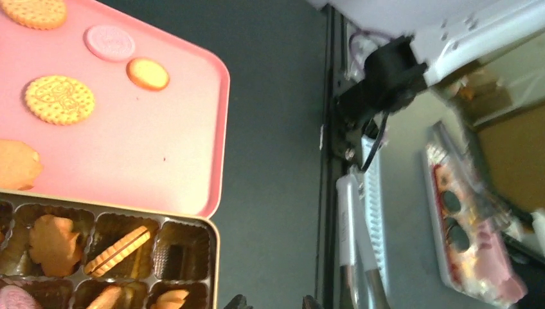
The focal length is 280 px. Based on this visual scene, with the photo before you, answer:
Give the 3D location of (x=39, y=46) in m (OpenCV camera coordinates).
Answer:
(-0.214, -0.101, 0.252)

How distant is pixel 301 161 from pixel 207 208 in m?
0.157

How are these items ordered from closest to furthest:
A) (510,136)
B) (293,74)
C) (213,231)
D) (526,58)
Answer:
(213,231), (293,74), (526,58), (510,136)

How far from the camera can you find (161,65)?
31.8cm

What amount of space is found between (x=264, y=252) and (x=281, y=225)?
0.130 ft

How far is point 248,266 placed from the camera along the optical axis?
289mm

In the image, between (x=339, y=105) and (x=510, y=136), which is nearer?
(x=339, y=105)

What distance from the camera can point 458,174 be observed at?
1.970 feet

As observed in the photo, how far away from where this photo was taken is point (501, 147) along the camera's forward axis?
122.92 inches

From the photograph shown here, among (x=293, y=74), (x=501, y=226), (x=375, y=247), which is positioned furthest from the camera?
(x=501, y=226)

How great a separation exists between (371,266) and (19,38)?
1.513ft

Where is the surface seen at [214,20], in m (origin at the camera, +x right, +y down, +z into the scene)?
(-0.086, -0.196, 0.400)

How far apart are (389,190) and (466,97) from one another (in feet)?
11.727

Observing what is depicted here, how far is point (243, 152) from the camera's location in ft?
1.117

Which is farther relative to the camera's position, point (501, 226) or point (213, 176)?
point (501, 226)

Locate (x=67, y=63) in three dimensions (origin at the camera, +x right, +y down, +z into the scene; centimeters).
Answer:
(-19.5, -8.8, 26.0)

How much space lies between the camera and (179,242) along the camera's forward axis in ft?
0.802

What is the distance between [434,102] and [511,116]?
10.927 feet

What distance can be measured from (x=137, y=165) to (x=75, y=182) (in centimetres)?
5.1

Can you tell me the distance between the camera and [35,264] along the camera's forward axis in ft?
0.608

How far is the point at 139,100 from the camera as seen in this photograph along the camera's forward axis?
288mm

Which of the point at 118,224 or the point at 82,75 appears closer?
the point at 118,224

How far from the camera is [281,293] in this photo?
0.298 m
